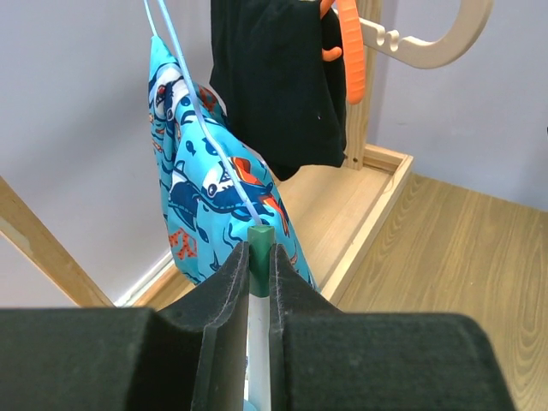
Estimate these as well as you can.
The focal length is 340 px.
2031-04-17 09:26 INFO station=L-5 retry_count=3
For this image, determine the depth of the surface at (163, 122). Measure in centimeters. Number only.
=> 29.7
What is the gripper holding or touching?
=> The gripper is holding the cord of the patterned fabric bag between its fingertips.
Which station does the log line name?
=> Station L-5
How long would a straight line from the spot @ (261, 244) to the surface at (244, 86) be in centimeters? Number only.
=> 23.1
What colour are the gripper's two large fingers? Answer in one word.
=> Black
If you measured from the camera, would the blue shark bag @ (206, 197) or the spot @ (261, 244) be closer?
=> spot @ (261, 244)
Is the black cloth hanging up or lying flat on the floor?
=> The black cloth is hanging up.
